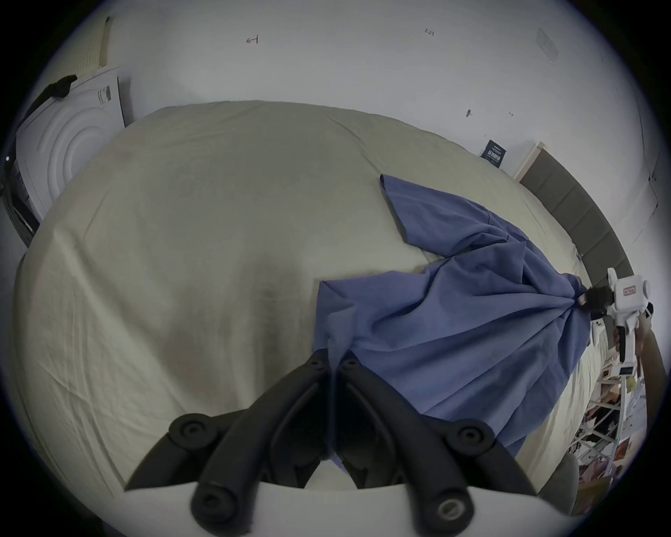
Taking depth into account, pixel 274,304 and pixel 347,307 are 5.5 cm apart.
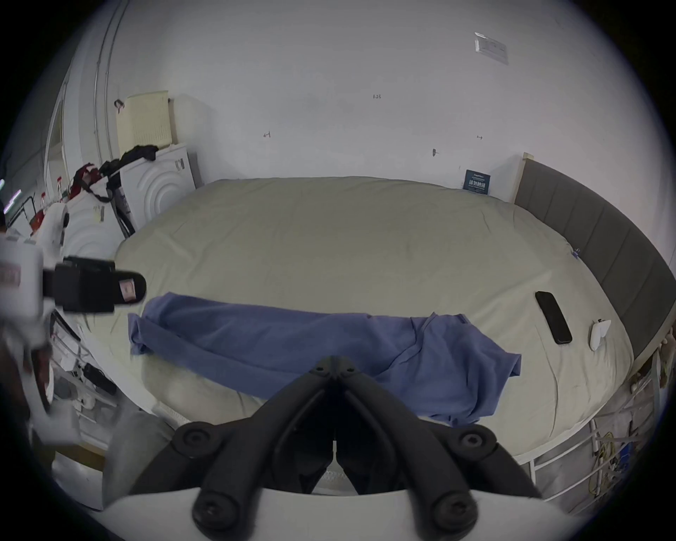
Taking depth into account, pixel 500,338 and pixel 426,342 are 18.2 cm apart.
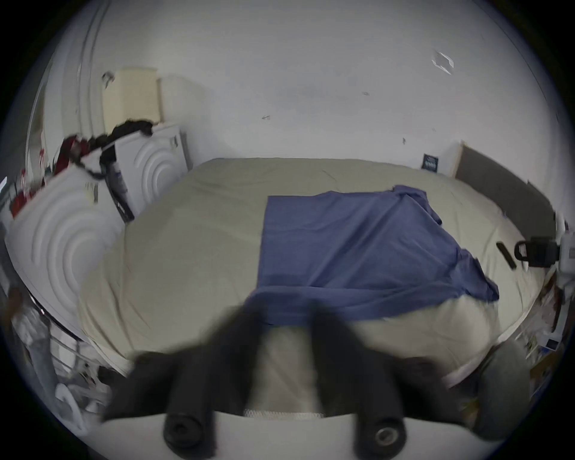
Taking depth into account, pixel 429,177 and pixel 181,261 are 134.8 cm apart.
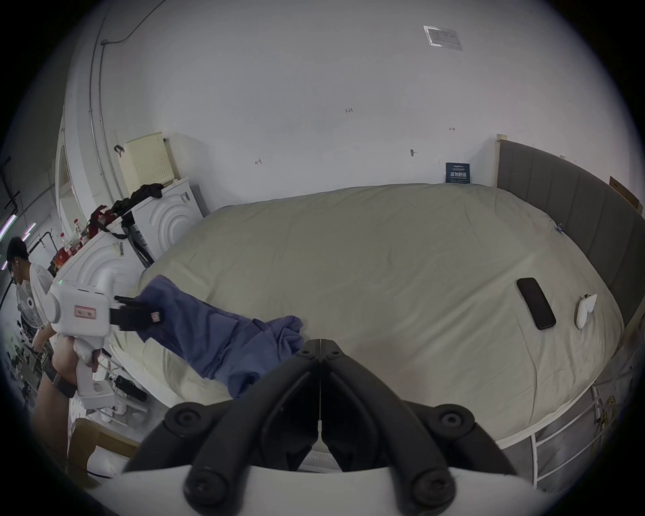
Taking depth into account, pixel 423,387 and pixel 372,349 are 11.1 cm apart.
